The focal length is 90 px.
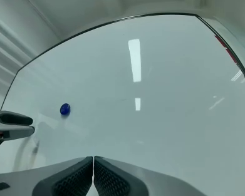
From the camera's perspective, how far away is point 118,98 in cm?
19.4

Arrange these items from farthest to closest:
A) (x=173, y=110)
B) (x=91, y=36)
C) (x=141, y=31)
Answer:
(x=91, y=36)
(x=141, y=31)
(x=173, y=110)

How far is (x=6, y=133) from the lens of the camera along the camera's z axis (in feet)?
0.287

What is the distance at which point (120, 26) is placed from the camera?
0.343 meters

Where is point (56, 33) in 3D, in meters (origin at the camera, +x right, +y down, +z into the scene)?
(-1.270, -1.443, 1.515)

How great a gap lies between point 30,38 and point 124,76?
1.844 meters

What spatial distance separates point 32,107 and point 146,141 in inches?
14.31

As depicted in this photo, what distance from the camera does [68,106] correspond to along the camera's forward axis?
0.197 meters

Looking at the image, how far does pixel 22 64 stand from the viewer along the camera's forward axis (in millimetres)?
751

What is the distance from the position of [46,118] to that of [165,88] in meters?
0.303

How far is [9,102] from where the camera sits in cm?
31.6

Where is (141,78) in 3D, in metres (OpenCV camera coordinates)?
(0.042, -0.042, 0.208)

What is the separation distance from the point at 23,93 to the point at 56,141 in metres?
0.371

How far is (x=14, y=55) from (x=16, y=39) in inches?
10.70

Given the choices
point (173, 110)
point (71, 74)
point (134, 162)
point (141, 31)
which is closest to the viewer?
point (134, 162)

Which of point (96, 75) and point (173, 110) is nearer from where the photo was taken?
point (173, 110)

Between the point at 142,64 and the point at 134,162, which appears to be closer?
the point at 134,162

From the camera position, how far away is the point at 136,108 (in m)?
0.178

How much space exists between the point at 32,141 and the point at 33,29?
6.412 ft

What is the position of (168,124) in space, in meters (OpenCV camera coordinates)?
(0.078, 0.042, 0.158)

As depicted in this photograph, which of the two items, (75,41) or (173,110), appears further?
(75,41)

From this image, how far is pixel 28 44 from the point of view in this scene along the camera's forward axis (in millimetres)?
615

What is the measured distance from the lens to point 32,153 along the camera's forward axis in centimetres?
15.8
